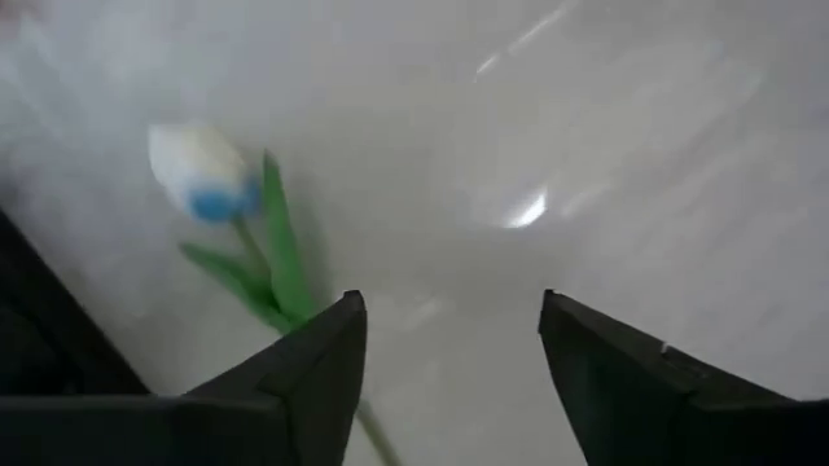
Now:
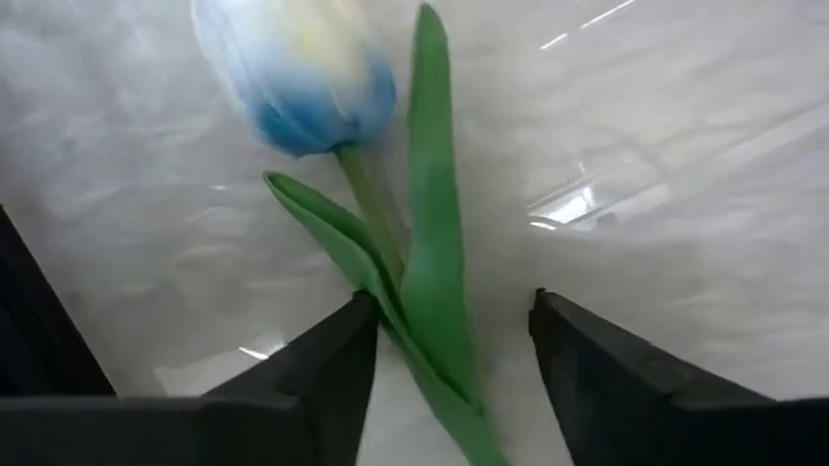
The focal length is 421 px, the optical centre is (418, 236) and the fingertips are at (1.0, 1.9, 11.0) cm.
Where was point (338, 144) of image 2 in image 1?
[235, 217]
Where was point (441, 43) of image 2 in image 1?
[275, 172]
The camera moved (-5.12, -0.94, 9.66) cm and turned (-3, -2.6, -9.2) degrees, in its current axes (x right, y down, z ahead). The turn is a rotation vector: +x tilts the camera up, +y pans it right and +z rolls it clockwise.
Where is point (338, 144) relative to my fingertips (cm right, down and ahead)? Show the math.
Match in image 1: (235, 217)
Lens distortion: small
Corrected for the turn = (235, 217) rotated by (3, 2.6, 9.2) degrees = (263, 168)
Shift in x = 263 − 338 = -75 px
Pixels from centre = 263 − 418 = -155 px
Depth = (focal length × move right − pixels from centre × move ahead) / shift = (421 × (-5.12) − (-155) × 9.66) / (-75) = (-2155.52 − (-1497.3)) / (-75) = -658.22 / (-75) = 8.8 cm
Right of the camera = (x − centre x) × depth / focal length = (338 − 418) × 8.8 / 421 = -1.7 cm
Down from the camera = (y − centre y) × depth / focal length = (144 − 236) × 8.8 / 421 = -1.9 cm
From the fingertips = (right, down, depth) − fingertips = (-1.7, -1.9, 8.8) − (1.0, 1.9, 11.0) = (-2.7, -3.8, -2.2) cm
Is that point where the fingertips would close? no
